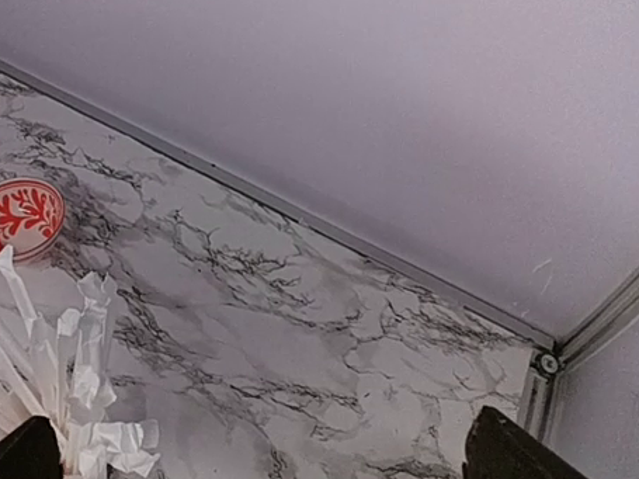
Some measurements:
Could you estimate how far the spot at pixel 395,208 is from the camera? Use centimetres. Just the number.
57.0

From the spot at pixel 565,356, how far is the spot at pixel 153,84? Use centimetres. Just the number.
65.5

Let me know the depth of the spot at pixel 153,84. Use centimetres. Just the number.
60.3

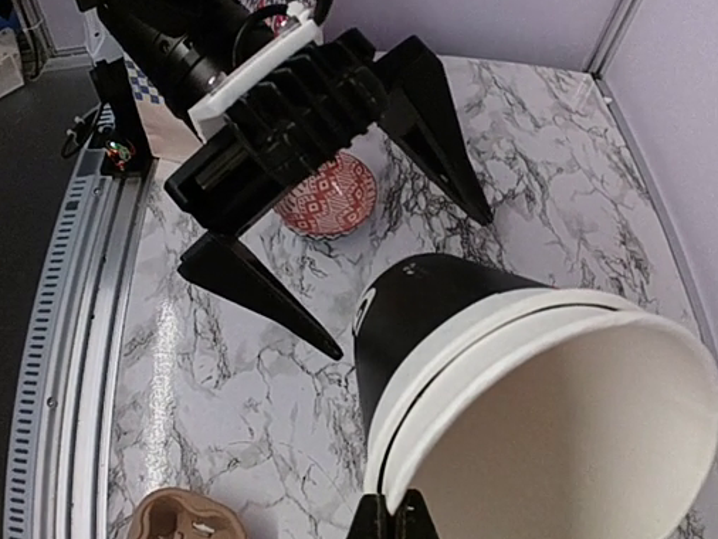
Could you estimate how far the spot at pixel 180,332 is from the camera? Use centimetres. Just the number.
48.9

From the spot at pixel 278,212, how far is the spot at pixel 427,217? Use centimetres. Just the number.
17.9

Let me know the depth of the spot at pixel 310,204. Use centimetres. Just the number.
56.9

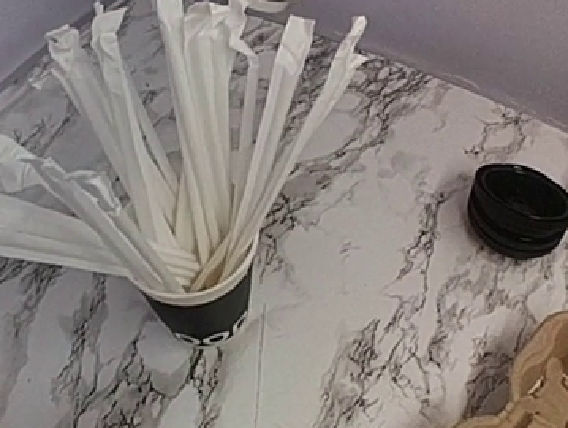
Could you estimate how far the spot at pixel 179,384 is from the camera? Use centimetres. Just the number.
36.4

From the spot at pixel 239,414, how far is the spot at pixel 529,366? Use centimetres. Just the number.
20.2

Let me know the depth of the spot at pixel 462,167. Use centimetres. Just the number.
49.0

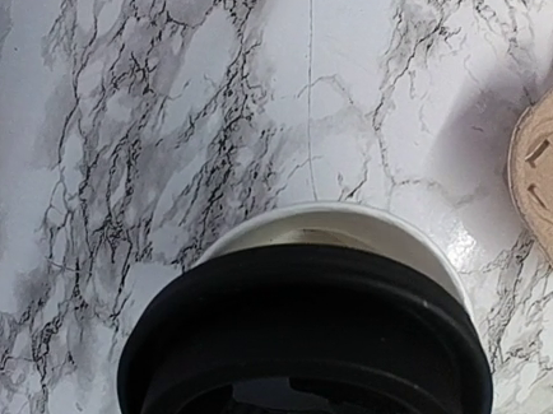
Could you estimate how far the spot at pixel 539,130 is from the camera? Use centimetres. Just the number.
17.5

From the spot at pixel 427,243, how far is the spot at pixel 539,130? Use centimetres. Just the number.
8.2

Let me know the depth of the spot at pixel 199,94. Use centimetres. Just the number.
21.7

